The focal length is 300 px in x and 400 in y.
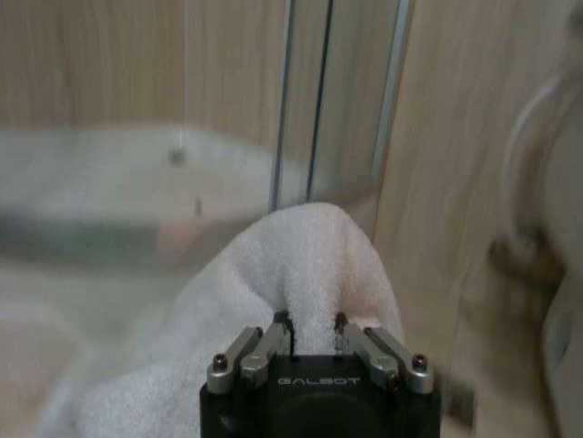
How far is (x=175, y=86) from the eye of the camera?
1019 mm

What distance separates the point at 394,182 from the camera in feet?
2.327

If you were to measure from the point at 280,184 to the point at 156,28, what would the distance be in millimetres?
798

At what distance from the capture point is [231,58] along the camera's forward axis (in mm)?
900

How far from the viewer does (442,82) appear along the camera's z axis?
0.634 metres

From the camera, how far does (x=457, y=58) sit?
61.6cm

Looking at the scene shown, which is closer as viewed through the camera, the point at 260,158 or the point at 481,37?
the point at 481,37

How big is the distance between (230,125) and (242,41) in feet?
0.608

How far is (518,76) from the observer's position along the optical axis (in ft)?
1.880

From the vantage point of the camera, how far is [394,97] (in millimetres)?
684

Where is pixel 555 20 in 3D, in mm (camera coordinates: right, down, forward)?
(477, -269, 537)

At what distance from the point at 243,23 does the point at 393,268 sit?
66.1cm

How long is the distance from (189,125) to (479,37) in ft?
2.724

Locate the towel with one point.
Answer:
(315,266)

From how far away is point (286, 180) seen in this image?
51.9 centimetres

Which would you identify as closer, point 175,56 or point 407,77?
point 407,77

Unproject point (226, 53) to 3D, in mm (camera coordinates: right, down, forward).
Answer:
(-196, -375, 907)
